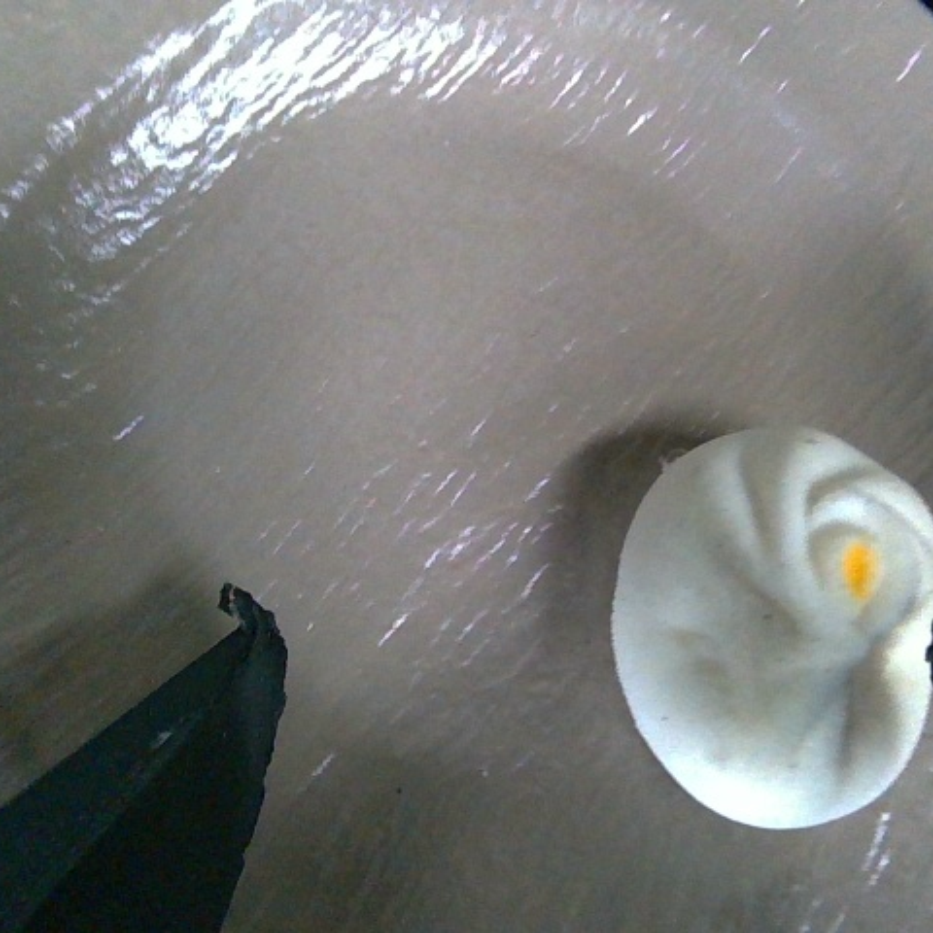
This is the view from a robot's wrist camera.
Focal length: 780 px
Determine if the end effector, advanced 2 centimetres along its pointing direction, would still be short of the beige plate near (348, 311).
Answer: Yes
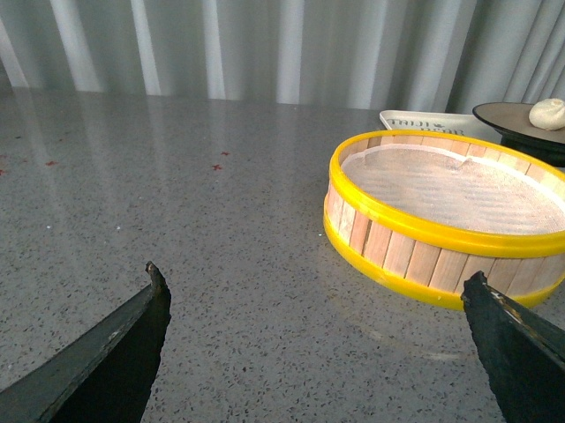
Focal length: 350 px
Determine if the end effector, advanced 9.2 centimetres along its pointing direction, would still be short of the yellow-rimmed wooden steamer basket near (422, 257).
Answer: Yes
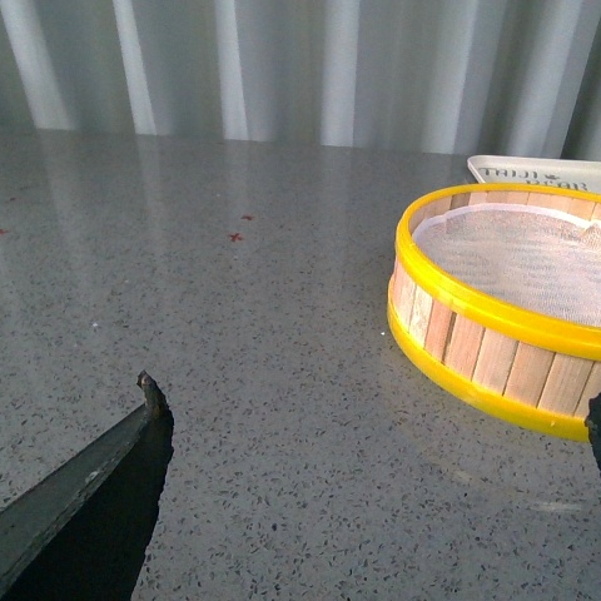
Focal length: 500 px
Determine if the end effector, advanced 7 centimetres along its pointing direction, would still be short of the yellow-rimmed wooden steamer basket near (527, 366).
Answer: Yes
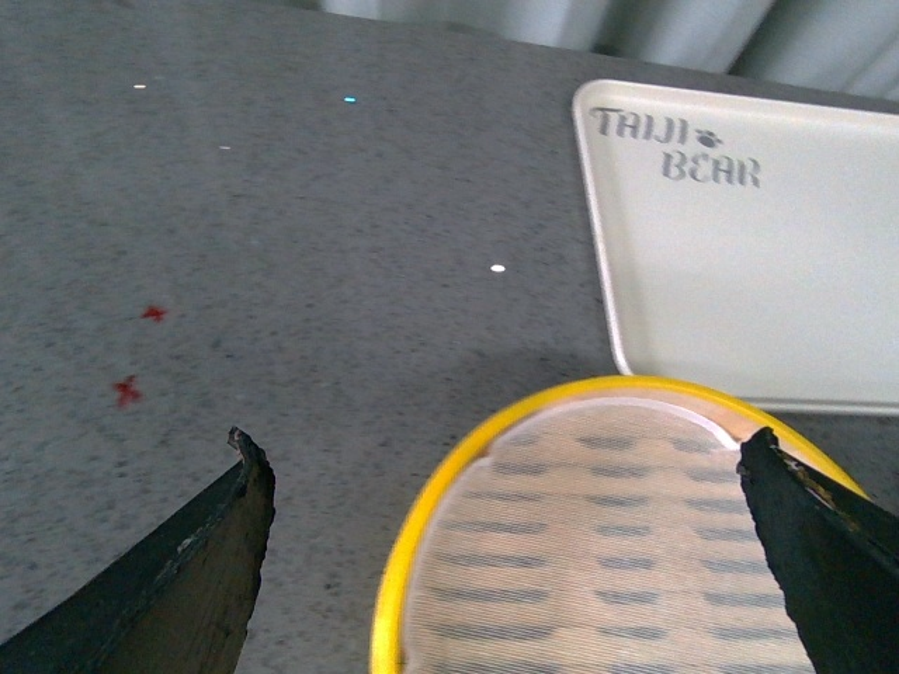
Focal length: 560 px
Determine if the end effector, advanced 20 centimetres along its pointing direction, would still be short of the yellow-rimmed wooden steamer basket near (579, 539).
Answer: No
